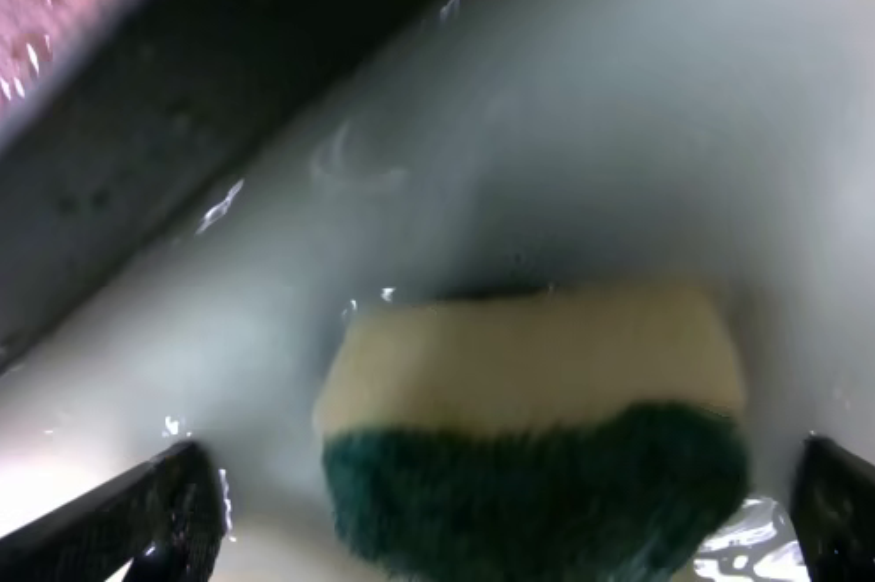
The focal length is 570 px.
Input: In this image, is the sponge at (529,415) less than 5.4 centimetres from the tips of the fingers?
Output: yes
